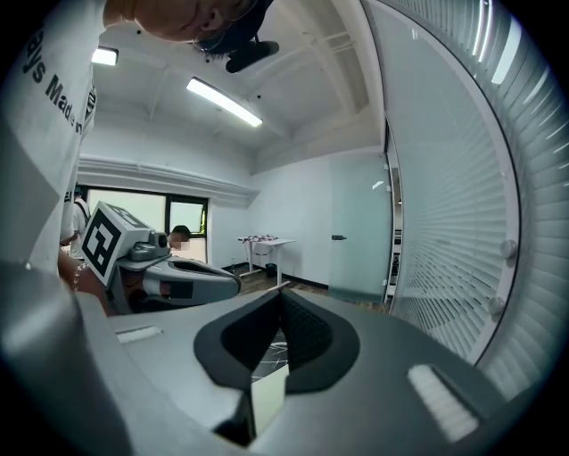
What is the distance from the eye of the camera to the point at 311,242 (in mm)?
2362

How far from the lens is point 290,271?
105.02 inches

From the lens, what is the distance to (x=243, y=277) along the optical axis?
106.81 inches

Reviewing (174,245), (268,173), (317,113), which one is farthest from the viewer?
(268,173)

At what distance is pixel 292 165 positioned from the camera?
8.554 feet

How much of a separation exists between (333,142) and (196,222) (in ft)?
10.62

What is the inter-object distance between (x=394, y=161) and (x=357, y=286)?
1.91 metres

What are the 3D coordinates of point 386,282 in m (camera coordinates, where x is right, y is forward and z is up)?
(1.452, 1.598, -0.782)

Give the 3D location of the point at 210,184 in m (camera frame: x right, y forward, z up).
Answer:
(-1.413, 2.333, 0.836)

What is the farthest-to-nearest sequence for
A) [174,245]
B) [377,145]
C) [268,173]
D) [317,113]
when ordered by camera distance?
[268,173]
[317,113]
[377,145]
[174,245]

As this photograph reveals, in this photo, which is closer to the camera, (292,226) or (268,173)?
(292,226)

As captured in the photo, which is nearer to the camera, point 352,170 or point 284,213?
point 352,170

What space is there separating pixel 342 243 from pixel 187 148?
126.70 inches

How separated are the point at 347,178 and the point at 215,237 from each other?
9.293ft

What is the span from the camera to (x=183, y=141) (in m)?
1.90

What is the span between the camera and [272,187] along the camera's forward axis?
291.4 centimetres

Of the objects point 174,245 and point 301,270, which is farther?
point 301,270

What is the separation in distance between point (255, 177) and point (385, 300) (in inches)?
142.92

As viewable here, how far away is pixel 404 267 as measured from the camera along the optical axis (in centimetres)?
79.8

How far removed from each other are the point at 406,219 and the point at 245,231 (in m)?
3.25

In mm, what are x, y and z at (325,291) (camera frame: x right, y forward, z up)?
(706, 2145, -1082)

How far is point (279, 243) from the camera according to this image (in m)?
2.09

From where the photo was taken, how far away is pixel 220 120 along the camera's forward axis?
207.0cm
